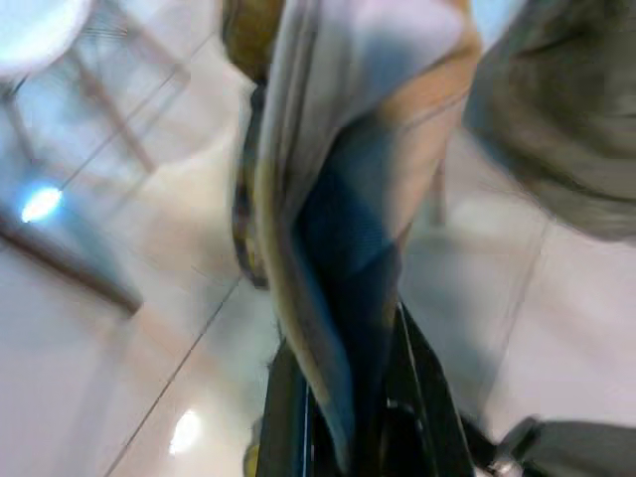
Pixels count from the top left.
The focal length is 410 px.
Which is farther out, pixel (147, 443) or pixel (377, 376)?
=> pixel (147, 443)
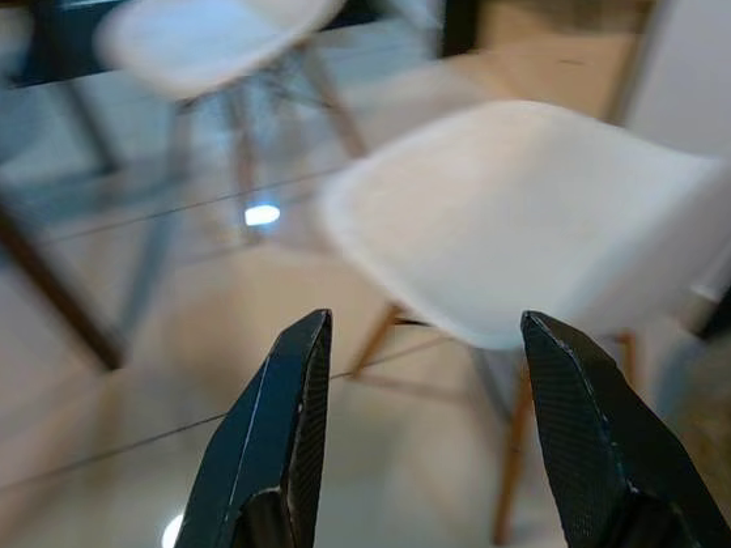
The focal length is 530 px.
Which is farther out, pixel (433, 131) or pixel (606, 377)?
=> pixel (433, 131)
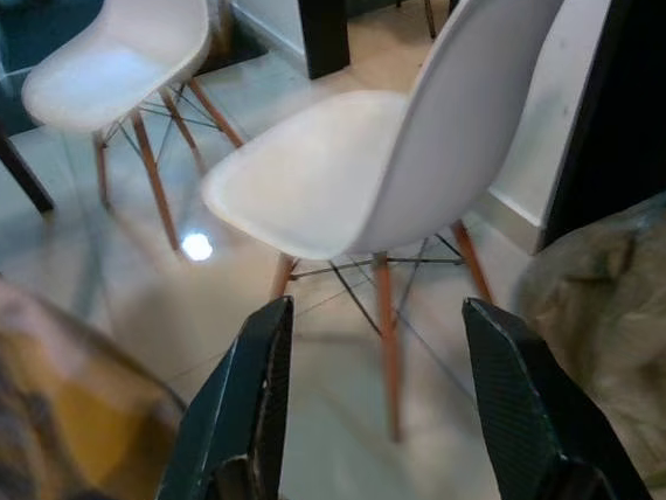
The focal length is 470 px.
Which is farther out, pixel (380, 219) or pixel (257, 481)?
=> pixel (380, 219)
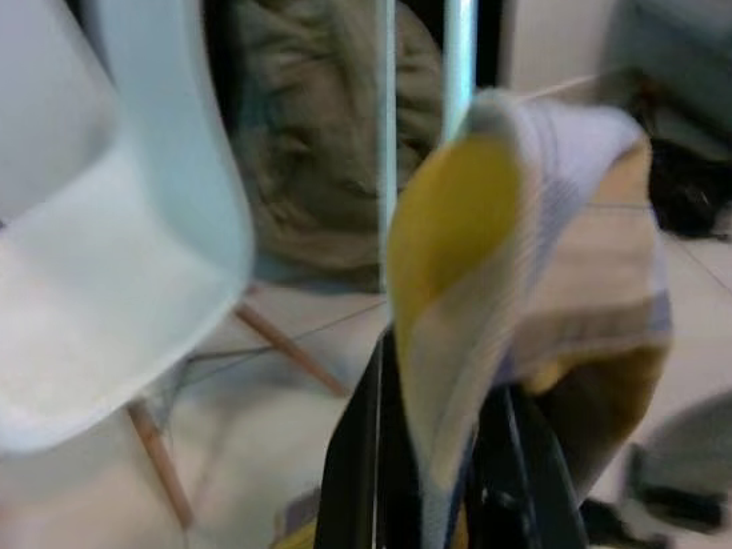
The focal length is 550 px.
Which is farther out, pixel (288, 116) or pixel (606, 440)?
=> pixel (288, 116)
